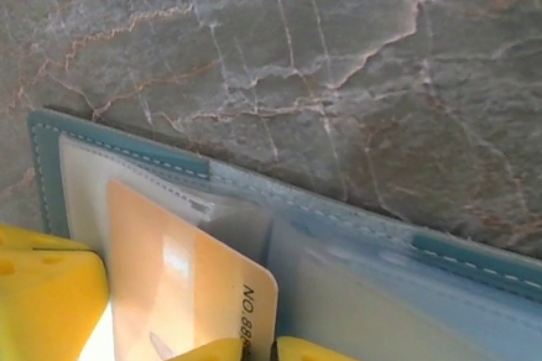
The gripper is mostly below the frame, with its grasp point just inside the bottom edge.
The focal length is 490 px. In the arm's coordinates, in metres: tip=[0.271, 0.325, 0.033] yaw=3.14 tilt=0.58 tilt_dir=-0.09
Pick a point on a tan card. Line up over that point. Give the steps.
Tan card: at (173, 268)
Going straight down, the gripper lands at: (260, 359)
Gap right in the picture ≈ -0.025 m
Gap up in the picture ≈ 0.009 m
Picture right, in the arm's axes = (cos(yaw), sin(yaw)) = (cos(3.14), sin(3.14)) = (-1.000, 0.002)
Picture up, in the arm's axes = (-sin(yaw), cos(yaw)) = (-0.002, -1.000)
Move = gap right × picture right + gap up × picture up = -0.025 × (-1.000, 0.002) + 0.009 × (-0.002, -1.000) = (0.025, -0.009) m
Goal = tip + move = (0.271, 0.325) + (0.025, -0.009) = (0.296, 0.316) m
Distance to move = √(0.025² + (-0.009)²) = 0.027 m
Lined up already (within 0.02 m)? 0.027 ≥ 0.02, so no
